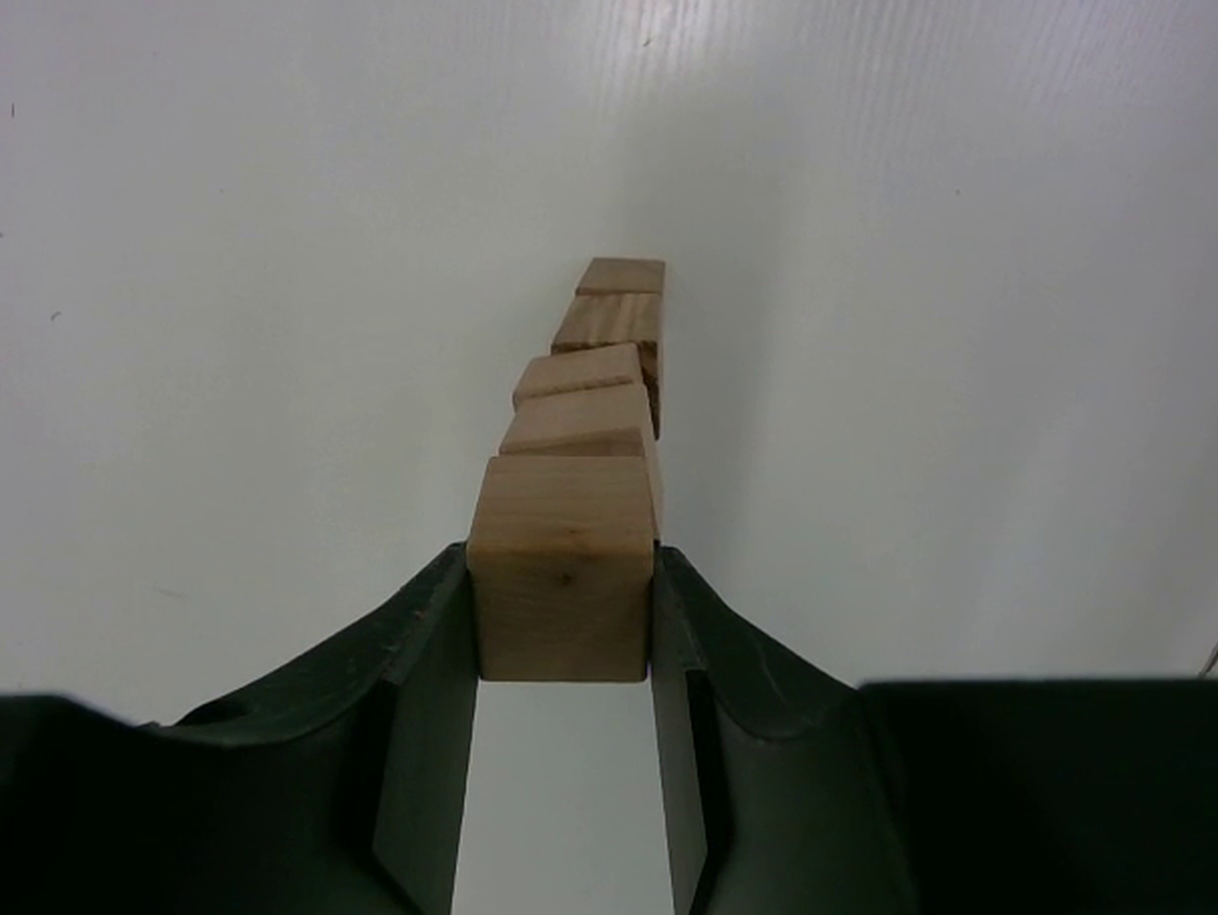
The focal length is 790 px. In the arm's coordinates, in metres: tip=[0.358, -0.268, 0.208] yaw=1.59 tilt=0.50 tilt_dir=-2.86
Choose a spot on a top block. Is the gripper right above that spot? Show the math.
Top block: pixel (563, 584)
Where the gripper would land: (564, 561)
Gap right in the picture ≈ 0.003 m
Gap up in the picture ≈ 0.006 m (as if seen from straight overhead; perspective puts the point's pixel below the landing spot)
Picture right, in the arm's axes = (cos(yaw), sin(yaw)) = (cos(1.59), sin(1.59)) = (-0.019, 1.000)
Picture up, in the arm's axes = (-sin(yaw), cos(yaw)) = (-1.000, -0.019)
Move = gap right * picture right + gap up * picture up = 0.003 * (-0.019, 1.000) + 0.006 * (-1.000, -0.019) = (-0.006, 0.003) m
Goal = tip + move = (0.358, -0.268) + (-0.006, 0.003) = (0.352, -0.265) m
Distance to move = sqrt((-0.006)^2 + 0.003^2) = 0.007 m
Lined up (within 0.02 m)? 0.007 < 0.02, so yes
